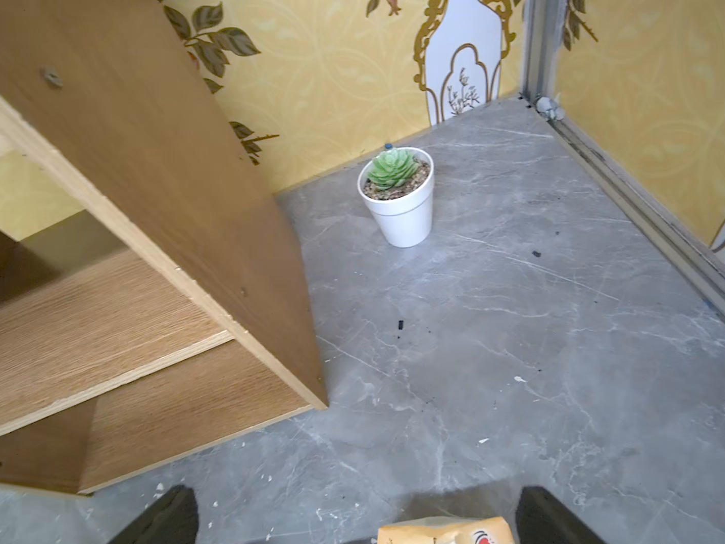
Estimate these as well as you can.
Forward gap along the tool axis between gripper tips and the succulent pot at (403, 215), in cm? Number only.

35

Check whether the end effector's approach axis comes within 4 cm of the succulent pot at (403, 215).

Nope.

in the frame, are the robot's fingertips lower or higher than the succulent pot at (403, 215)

Lower.

